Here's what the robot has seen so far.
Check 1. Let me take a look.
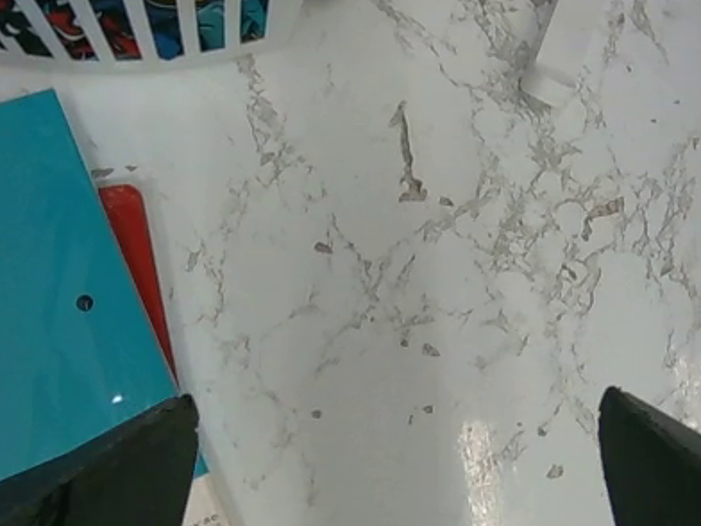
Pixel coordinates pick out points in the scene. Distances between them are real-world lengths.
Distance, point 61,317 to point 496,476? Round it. 10 in.
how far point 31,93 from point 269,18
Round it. 5 in.
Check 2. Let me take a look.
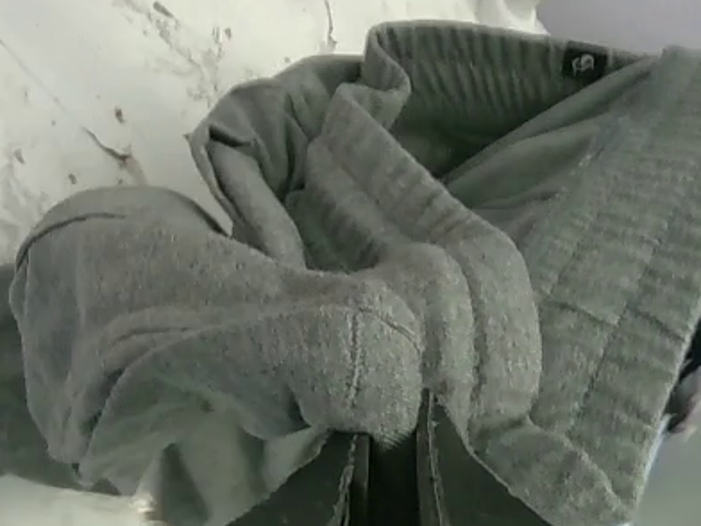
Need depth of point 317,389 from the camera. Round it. 5 in.
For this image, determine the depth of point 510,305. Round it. 6 in.
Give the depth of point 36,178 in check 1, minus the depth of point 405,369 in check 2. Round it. 10 in.
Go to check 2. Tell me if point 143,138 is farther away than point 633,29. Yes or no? No.
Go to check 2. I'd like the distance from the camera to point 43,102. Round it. 17 in.
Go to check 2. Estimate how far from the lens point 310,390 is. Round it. 5 in.
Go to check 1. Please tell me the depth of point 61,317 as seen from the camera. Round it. 14 in.
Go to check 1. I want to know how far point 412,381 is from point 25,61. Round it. 11 in.
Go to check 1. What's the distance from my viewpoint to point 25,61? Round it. 15 in.
